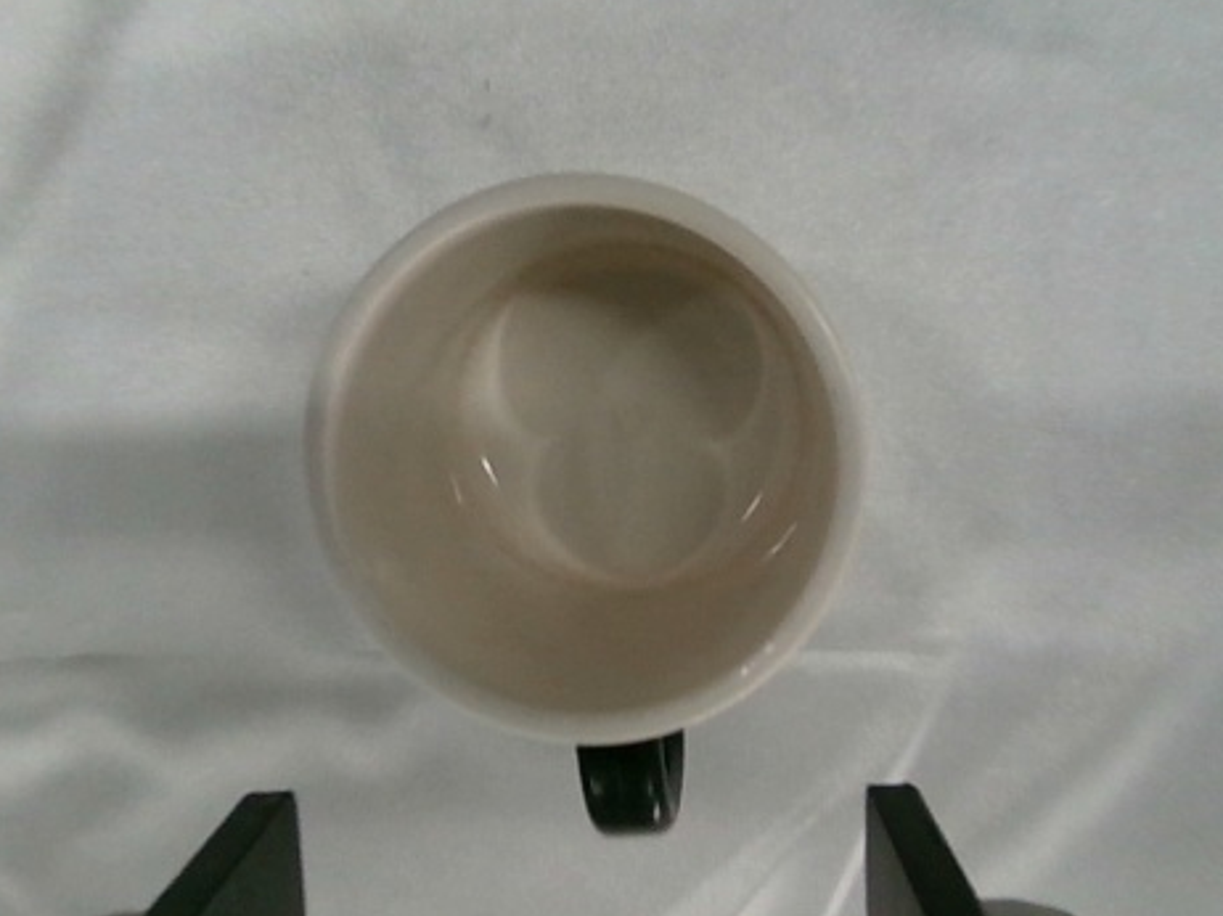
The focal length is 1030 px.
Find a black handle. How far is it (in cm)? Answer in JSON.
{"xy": [634, 782], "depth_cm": 22.9}
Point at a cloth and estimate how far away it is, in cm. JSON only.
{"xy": [1099, 93], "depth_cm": 23.2}
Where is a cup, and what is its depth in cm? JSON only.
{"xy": [586, 419], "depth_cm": 24.4}
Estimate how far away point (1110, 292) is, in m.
0.236
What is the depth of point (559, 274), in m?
0.240
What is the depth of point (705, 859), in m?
0.257
